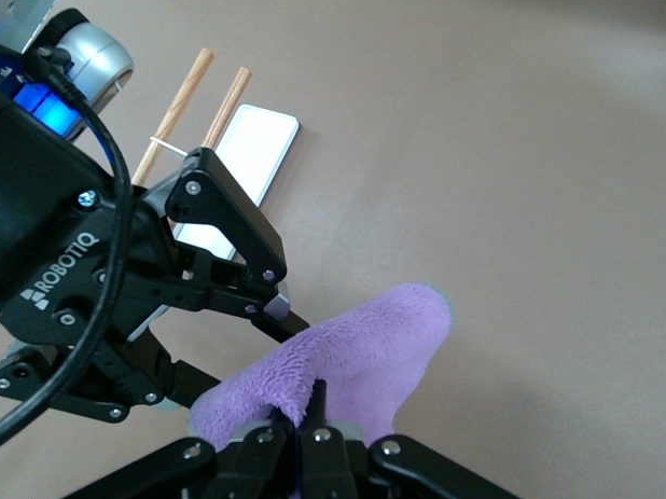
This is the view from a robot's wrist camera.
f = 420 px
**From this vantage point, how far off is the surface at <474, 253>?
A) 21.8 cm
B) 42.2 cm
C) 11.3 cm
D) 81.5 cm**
B

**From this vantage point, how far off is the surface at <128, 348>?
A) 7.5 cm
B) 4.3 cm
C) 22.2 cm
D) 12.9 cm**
C

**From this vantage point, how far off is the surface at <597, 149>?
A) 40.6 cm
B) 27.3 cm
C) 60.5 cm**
A

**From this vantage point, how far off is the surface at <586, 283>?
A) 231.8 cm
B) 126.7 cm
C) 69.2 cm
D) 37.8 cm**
D

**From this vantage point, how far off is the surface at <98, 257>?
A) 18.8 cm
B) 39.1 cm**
A

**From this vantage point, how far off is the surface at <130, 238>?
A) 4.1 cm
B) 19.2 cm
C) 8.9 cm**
B

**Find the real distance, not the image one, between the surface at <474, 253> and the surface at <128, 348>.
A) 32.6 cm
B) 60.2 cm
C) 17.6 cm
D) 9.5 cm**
A

